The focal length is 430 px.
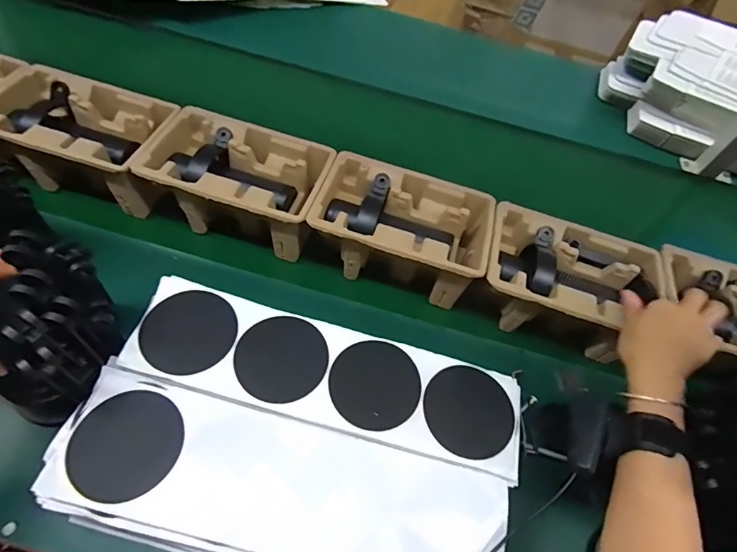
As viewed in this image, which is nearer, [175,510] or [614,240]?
[175,510]

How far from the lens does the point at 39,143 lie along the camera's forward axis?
0.54 m

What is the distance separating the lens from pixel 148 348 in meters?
0.43

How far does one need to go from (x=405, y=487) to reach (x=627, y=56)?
1033mm

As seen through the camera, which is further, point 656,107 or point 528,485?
point 656,107

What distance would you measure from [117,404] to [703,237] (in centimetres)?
113.2

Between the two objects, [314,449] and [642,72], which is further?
[642,72]

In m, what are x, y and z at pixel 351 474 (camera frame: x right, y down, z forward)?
(-0.016, 0.191, 0.417)

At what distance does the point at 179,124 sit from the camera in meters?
0.59

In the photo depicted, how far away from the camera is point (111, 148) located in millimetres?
574

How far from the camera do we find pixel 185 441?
0.40m

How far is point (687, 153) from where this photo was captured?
85.8cm

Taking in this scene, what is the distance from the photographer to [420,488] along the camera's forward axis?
1.343 feet

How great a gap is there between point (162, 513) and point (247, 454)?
0.266 feet

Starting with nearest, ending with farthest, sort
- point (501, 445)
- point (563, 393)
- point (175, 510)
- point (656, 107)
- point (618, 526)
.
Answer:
point (618, 526) → point (175, 510) → point (501, 445) → point (563, 393) → point (656, 107)

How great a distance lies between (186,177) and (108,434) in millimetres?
319

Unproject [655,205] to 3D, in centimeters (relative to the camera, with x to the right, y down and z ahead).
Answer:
(61.6, -15.2, 92.8)

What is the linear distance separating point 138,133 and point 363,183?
0.32 meters

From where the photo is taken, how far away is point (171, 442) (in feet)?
1.30

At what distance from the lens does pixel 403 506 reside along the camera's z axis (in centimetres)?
40.3

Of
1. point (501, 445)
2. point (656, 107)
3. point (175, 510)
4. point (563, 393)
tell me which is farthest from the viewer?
point (656, 107)

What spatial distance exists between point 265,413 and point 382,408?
0.378ft

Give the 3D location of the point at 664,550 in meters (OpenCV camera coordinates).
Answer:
(0.214, 0.198, 0.312)
